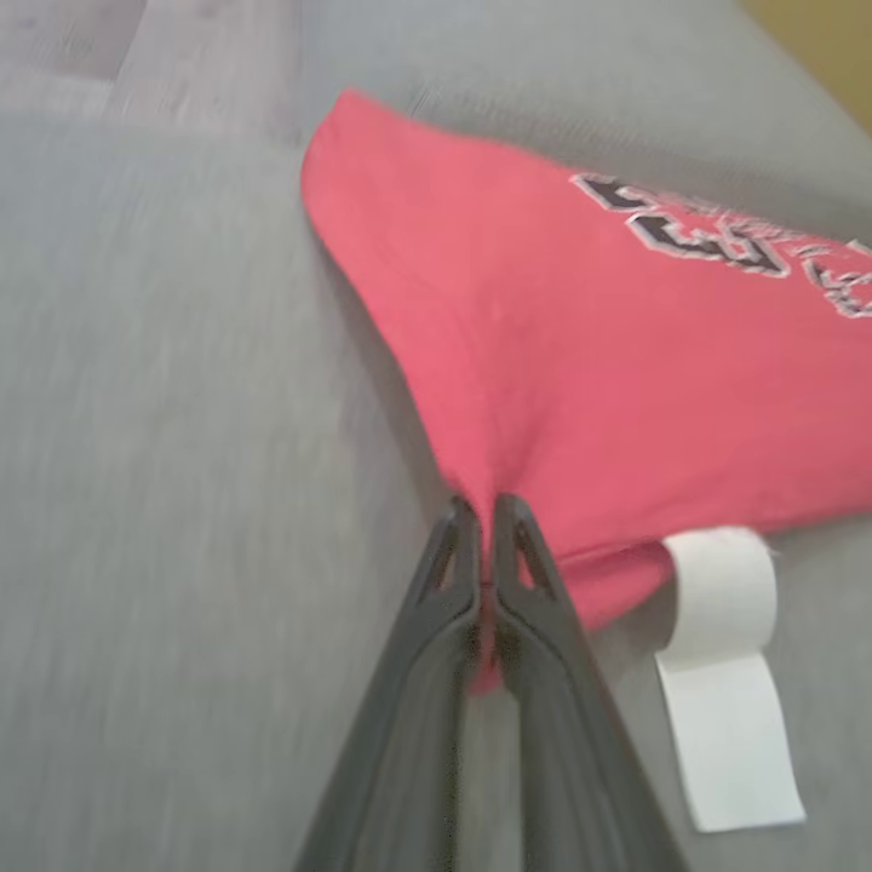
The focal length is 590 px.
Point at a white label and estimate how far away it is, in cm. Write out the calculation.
Position in the image: (724, 678)
Edges: (704, 532), (741, 828)
Size in the image = √((741 - 704)² + (828 - 532)²) = 298 px
True size ≈ 5.9 cm
Depth = focal length × true size / size in the image = 590 × 5.9 / 298 = 11.7 cm
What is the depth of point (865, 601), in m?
0.160
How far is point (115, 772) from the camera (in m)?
0.093
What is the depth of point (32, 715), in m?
0.093
